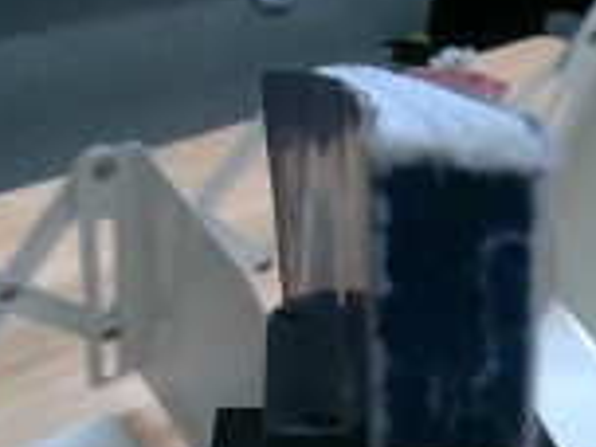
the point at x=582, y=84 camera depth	0.411 m
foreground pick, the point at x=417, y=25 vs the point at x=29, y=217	The point at x=29, y=217
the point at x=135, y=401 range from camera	0.395 m
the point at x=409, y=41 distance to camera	1.774 m
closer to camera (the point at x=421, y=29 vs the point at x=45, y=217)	The point at x=45, y=217
